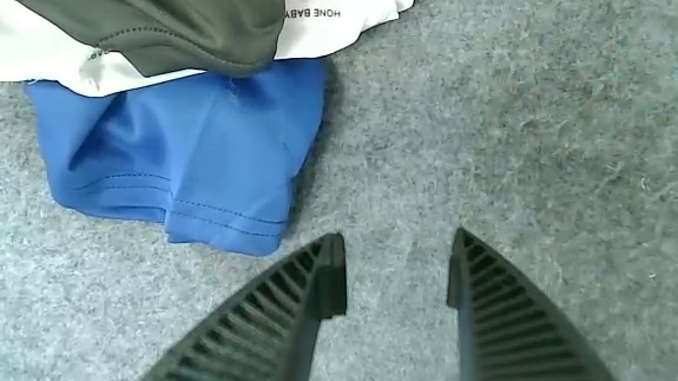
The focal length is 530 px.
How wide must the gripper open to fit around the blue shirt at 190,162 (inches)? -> around 2.8 inches
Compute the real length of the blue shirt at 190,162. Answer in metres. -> around 0.122 metres
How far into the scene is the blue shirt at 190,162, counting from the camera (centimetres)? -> around 23.3 centimetres
